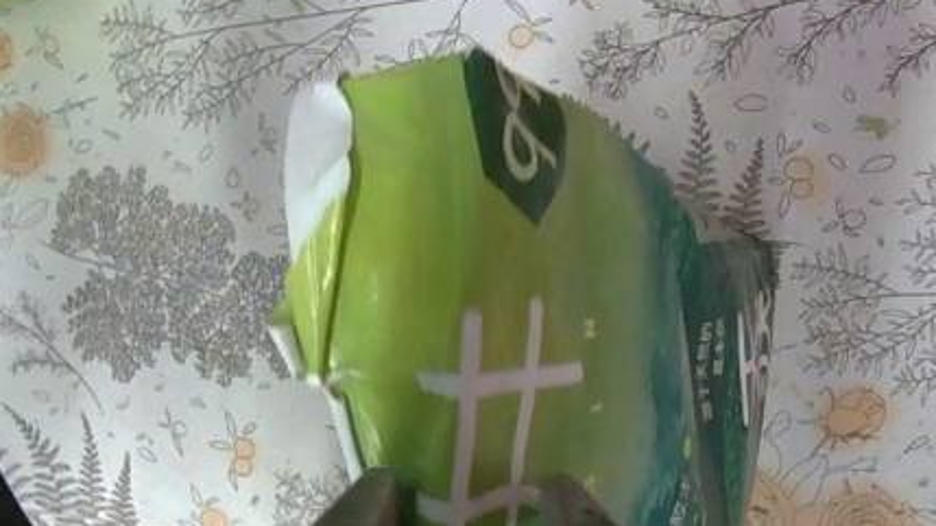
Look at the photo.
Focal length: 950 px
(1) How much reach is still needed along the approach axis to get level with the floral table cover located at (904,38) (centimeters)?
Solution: 18.8 cm
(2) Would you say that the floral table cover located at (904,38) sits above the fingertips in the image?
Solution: Yes
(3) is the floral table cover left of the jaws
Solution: No
